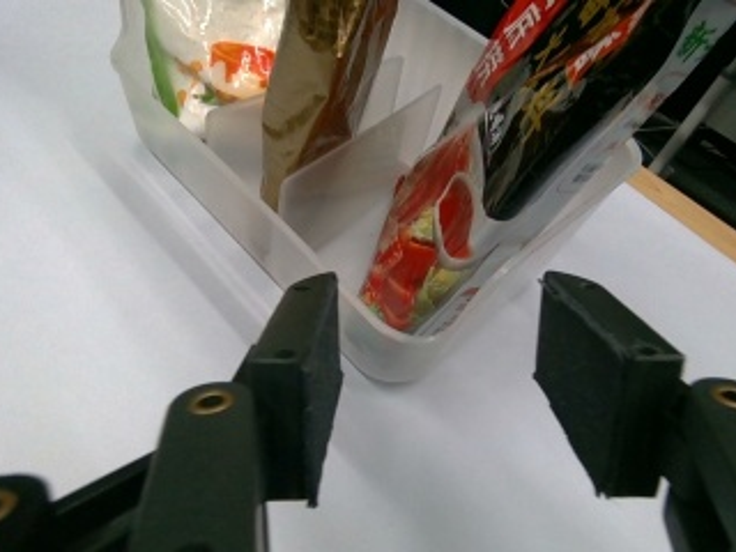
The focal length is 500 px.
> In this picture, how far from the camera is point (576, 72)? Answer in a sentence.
The depth of point (576, 72) is 12.4 centimetres.
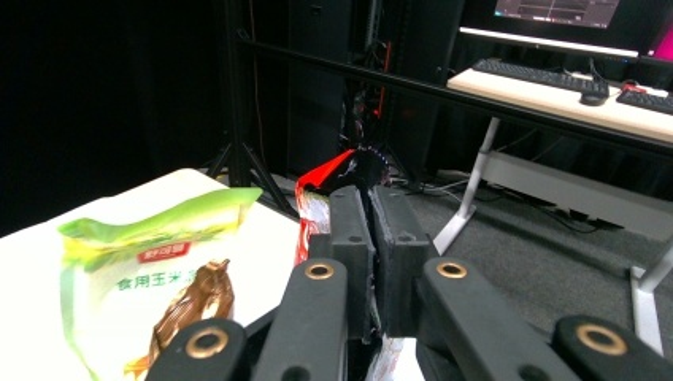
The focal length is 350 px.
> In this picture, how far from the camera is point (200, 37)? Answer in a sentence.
The depth of point (200, 37) is 127.1 centimetres.
